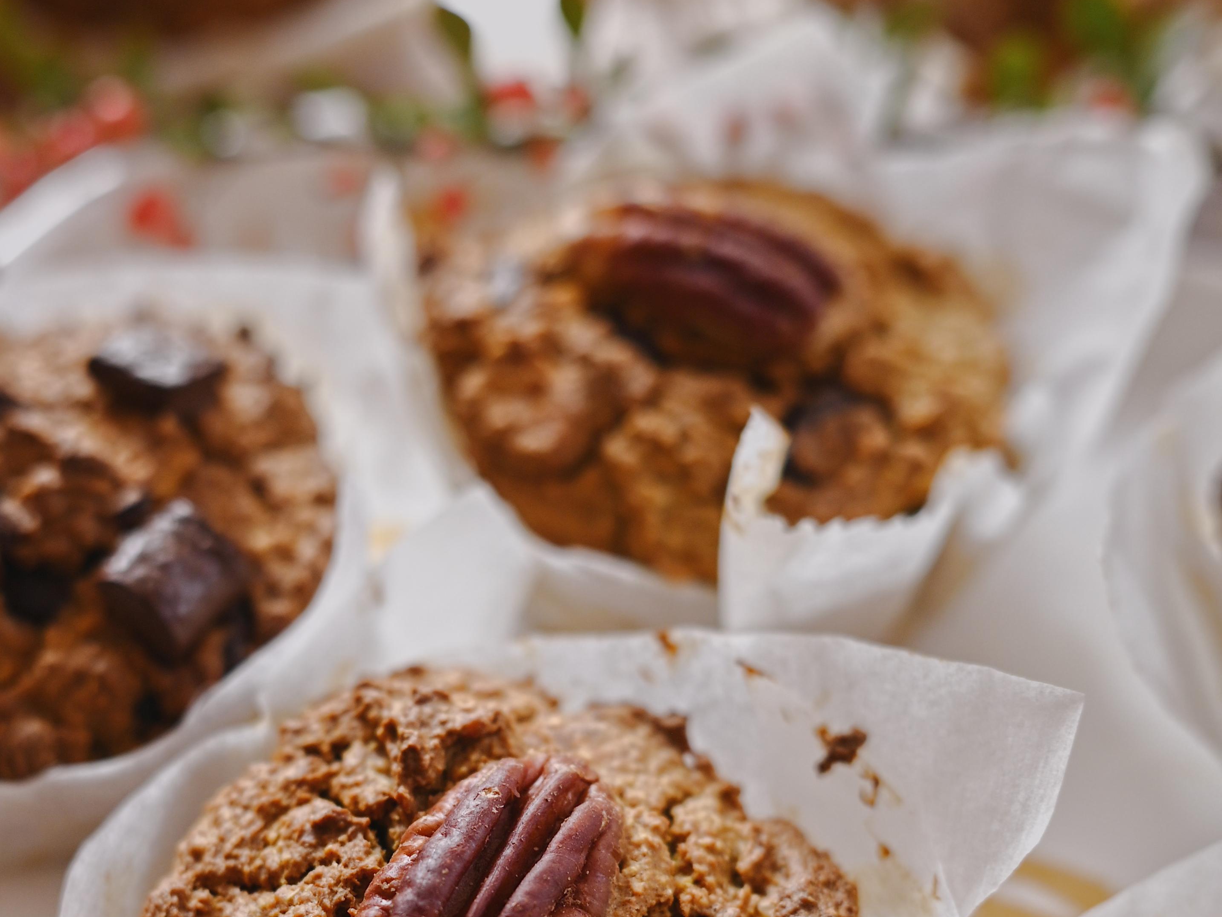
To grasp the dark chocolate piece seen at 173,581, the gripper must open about 1.5 centimeters.
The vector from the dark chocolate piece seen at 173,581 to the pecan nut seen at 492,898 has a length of 6.0 centimeters.
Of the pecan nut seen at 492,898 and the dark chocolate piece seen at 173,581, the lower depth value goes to the pecan nut.
